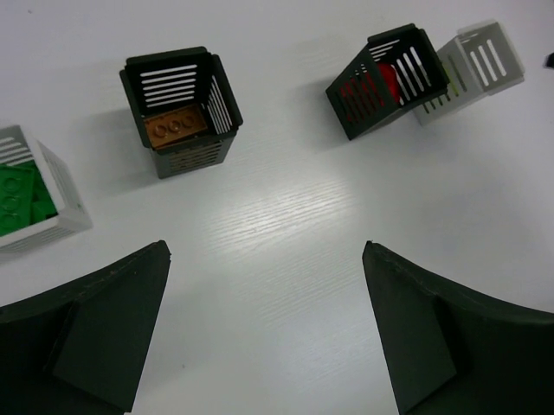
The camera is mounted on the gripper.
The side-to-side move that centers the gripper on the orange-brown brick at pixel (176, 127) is 0.106 m to the left.
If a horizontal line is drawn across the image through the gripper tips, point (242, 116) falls above it.
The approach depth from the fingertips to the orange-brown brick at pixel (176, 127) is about 0.227 m.
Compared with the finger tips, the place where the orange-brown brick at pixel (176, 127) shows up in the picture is higher.
